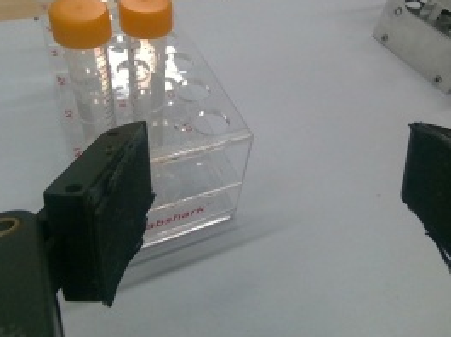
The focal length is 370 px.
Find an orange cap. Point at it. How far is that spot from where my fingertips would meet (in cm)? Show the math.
Where the fingertips would meet: pixel (272, 146), depth ≈ 11.2 cm
Orange cap: pixel (79, 12), depth ≈ 13.2 cm
Forward = object depth - fingertip depth = 13.2 - 11.2 = 2.0 cm
Right of the fingertips ≈ -6.8 cm
Down from the fingertips ≈ -4.8 cm
Total distance = sqrt(forward^2 + right^2 + down^2) = sqrt(2.0^2 + (-6.8)^2 + (-4.8)^2) = 8.6 cm
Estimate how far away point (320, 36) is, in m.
0.378
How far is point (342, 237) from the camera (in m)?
0.223
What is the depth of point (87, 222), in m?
0.065
